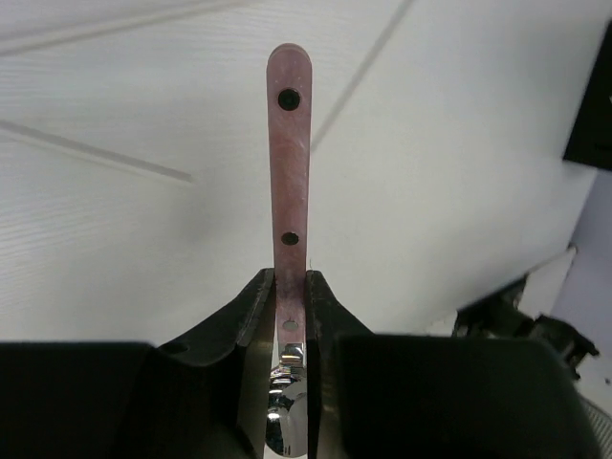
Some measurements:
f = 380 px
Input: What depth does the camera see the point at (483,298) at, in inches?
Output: Around 24.2 in.
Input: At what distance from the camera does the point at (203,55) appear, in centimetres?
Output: Maybe 23.2 cm.
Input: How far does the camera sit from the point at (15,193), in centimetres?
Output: Depth: 20.9 cm.
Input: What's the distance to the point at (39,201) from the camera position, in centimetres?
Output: 21.7 cm, roughly.
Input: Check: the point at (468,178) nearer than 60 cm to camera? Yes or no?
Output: yes
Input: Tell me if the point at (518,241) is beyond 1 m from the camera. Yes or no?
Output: no
